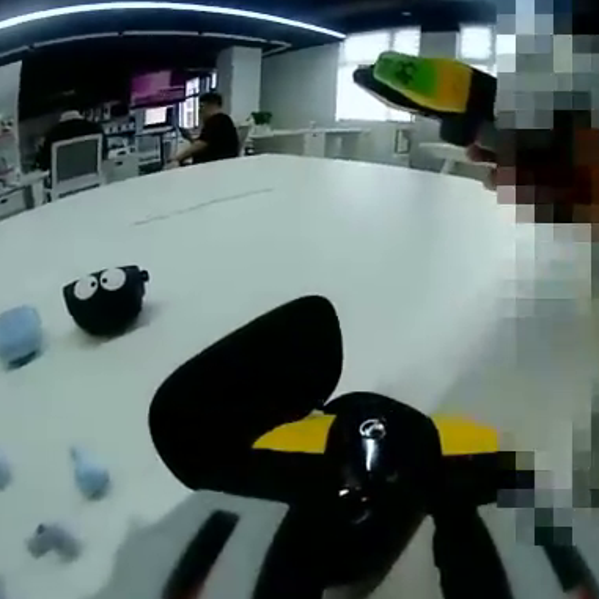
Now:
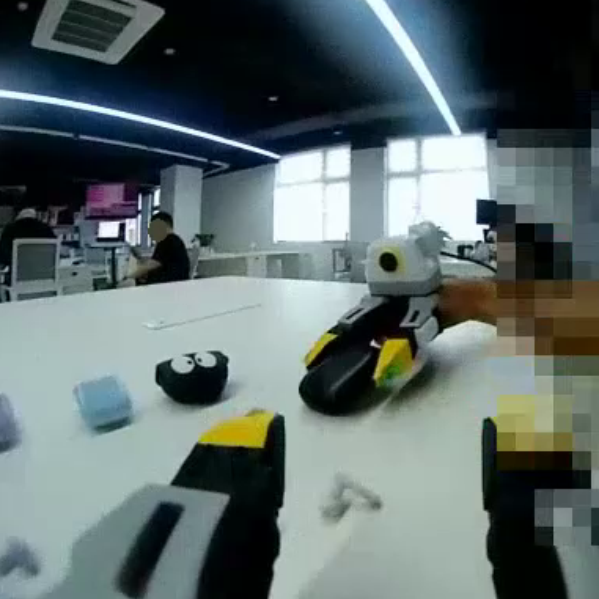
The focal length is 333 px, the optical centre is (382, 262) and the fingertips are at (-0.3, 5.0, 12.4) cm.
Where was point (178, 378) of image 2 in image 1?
[79, 304]
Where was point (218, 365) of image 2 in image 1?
[127, 285]
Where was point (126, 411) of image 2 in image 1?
[34, 344]
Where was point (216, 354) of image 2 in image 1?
[128, 270]
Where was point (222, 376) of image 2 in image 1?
[136, 298]
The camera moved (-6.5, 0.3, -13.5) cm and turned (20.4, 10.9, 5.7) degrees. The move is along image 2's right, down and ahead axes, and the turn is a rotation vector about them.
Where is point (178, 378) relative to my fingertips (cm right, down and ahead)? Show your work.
In image 1: (79, 304)
Lens distortion: too large to triangulate
Depth ≈ 23.2 cm
Right of the camera ≈ -17.4 cm
Down from the camera ≈ 9.8 cm
Offset = (right, down, depth) − fingertips = (-17.4, 9.8, 23.2) − (-0.3, 5.0, 12.4) = (-17.1, 4.8, 10.8) cm
Between the fingers? no
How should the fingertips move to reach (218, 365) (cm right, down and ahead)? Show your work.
In image 1: (127, 285)
Lens distortion: too large to triangulate
Depth ≈ 26.7 cm
Right of the camera ≈ -15.0 cm
Down from the camera ≈ 9.4 cm
Offset = (right, down, depth) − fingertips = (-15.0, 9.4, 26.7) − (-0.3, 5.0, 12.4) = (-14.7, 4.4, 14.3) cm
Between the fingers? no
